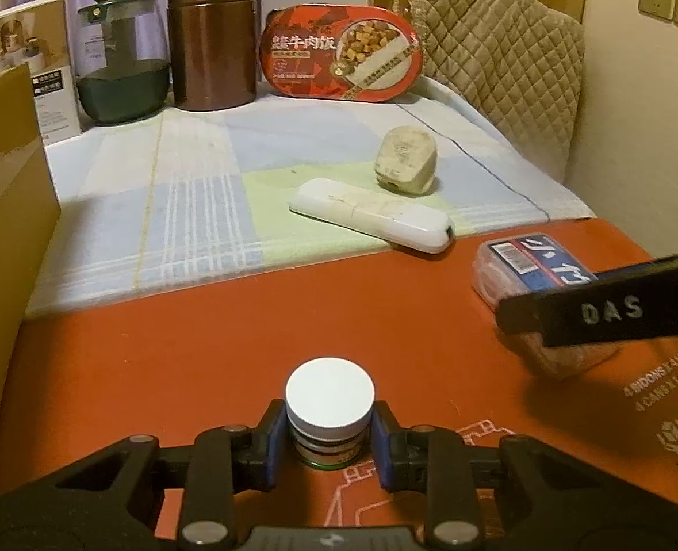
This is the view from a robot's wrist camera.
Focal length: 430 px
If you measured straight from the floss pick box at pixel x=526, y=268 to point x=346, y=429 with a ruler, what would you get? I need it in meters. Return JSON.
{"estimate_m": 0.135}
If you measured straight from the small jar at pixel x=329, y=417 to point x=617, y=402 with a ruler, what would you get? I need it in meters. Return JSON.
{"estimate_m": 0.153}
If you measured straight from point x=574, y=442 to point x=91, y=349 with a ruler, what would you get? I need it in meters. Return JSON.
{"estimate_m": 0.235}
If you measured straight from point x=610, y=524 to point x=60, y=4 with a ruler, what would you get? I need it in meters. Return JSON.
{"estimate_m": 0.566}
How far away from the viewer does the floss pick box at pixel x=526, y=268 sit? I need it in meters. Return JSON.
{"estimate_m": 0.208}
